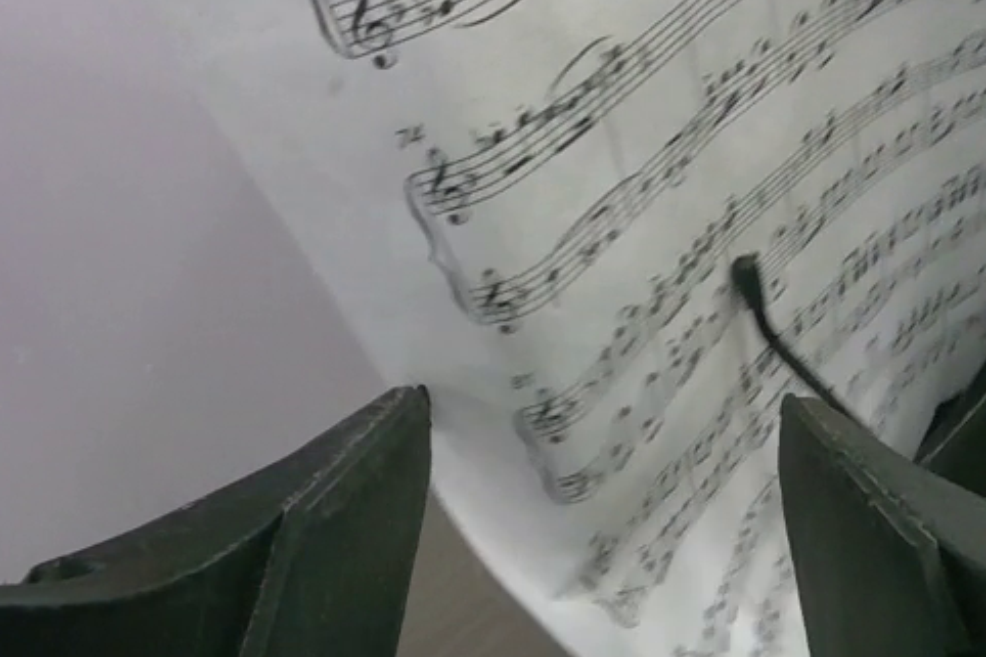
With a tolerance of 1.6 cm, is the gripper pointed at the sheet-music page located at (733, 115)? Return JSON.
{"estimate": false}
